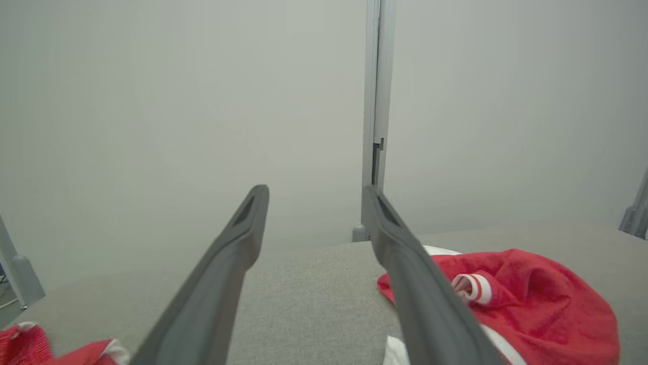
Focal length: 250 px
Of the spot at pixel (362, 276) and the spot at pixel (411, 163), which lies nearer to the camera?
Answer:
the spot at pixel (362, 276)
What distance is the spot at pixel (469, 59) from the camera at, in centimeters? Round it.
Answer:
64 cm
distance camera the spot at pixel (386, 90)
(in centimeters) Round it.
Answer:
64 cm
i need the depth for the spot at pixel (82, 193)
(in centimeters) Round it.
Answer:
60 cm
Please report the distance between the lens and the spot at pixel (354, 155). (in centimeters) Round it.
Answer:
68 cm
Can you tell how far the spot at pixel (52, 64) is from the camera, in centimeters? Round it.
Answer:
51 cm
